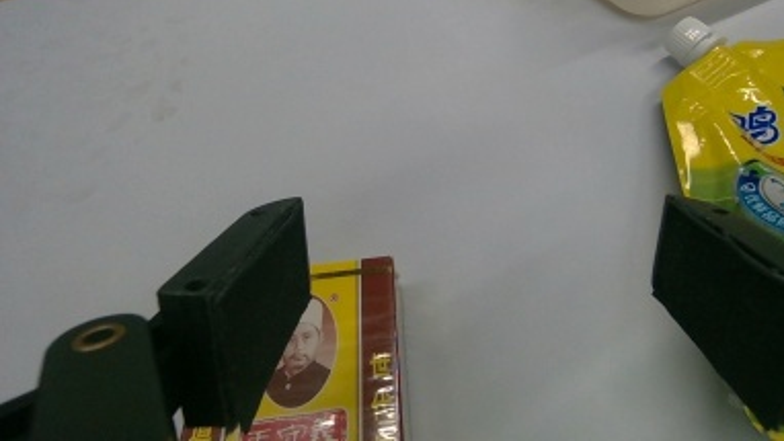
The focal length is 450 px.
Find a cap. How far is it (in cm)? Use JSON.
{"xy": [690, 39], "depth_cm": 21.9}
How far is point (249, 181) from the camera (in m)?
0.201
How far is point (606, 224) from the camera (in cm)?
17.8
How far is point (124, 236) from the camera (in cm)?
18.6
